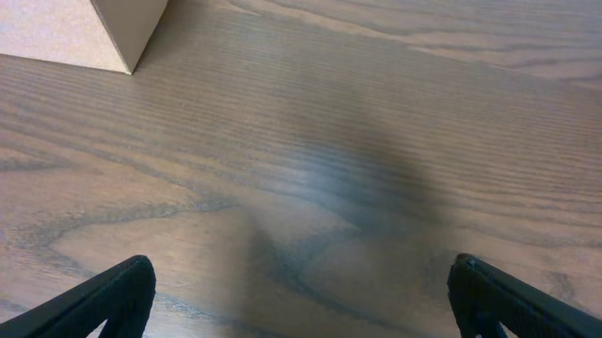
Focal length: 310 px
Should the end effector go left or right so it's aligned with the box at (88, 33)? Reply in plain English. To center on the box at (88, 33), the arm must translate left.
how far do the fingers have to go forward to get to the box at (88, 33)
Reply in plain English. Moving straight along its axis, the tool tip reaches the level of the box at (88, 33) after 5.8 in.
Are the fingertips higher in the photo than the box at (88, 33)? No.
